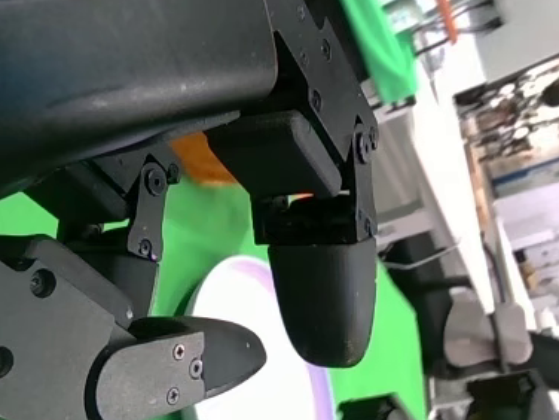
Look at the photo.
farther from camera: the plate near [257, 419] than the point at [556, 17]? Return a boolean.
False
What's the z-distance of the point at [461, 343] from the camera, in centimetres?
About 191.3 centimetres
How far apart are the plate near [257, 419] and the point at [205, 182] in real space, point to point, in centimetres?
About 18.5 centimetres
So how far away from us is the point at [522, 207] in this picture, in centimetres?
About 603.8 centimetres
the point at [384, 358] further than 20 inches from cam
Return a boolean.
True
